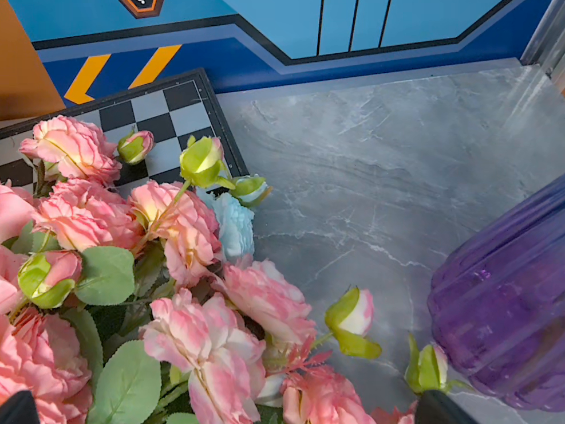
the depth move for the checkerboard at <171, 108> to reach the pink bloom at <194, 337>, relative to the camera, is closer
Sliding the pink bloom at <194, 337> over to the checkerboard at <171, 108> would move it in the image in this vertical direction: up.
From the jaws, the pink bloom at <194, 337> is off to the left as seen in the photo.
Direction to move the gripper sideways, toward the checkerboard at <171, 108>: left.
